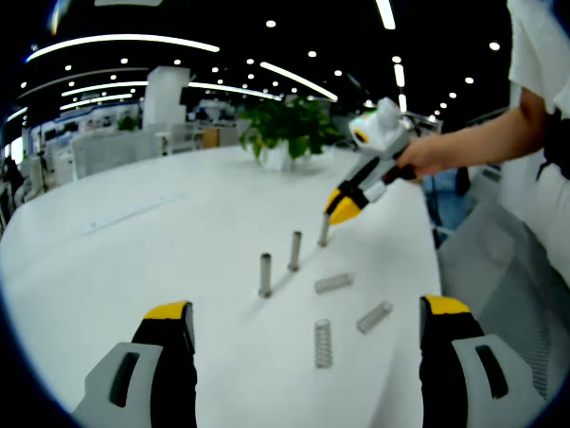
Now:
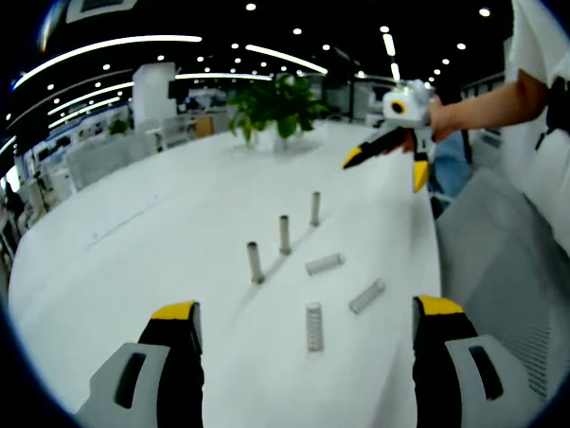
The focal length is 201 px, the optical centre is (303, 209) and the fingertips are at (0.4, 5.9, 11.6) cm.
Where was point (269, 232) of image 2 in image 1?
[277, 247]
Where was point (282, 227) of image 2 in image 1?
[294, 243]
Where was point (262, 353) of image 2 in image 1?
[268, 366]
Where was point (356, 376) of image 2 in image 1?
[363, 392]
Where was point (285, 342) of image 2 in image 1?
[292, 356]
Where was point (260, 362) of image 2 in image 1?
[266, 375]
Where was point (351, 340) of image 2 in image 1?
[359, 358]
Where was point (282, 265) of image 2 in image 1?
[290, 281]
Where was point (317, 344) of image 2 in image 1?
[324, 361]
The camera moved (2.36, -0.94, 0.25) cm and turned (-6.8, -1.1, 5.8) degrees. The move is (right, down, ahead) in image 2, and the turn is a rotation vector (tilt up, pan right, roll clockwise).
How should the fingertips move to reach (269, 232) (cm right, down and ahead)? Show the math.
Match in image 1: (277, 247)
Lens distortion: small
Without the rotation = (277, 247) rotated by (6.8, 1.1, -5.8) degrees = (284, 225)
Disparity in x = 284 - 269 = 15 px
Pixels from centre = 284 - 303 = -19 px
Depth = (focal length * move right - pixels from centre * move ahead) / disparity = (201 * 2.36 - (-19) * 0.25) / 15 = (474.36 - (-4.75)) / 15 = 479.11 / 15 = 31.9 cm
Right of the camera = (x - centre x) * depth / focal length = (269 - 303) * 31.9 / 201 = -5.4 cm
Down from the camera = (y - centre y) * depth / focal length = (232 - 209) * 31.9 / 201 = 3.7 cm
From the fingertips = (right, down, depth) - fingertips = (-5.4, 3.7, 31.9) - (0.4, 5.9, 11.6) = (-5.8, -2.2, 20.3) cm
Would the fingertips close on that exact spot? no
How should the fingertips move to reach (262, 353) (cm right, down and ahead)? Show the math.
Match in image 1: (268, 366)
Lens distortion: too large to triangulate
Estimated depth: about 15.0 cm
Right of the camera: about -3.8 cm
Down from the camera: about 13.5 cm
From the fingertips = (right, down, depth) - fingertips = (-3.8, 13.5, 15.0) - (0.4, 5.9, 11.6) = (-4.2, 7.6, 3.4) cm
Would the fingertips close on that exact spot? no
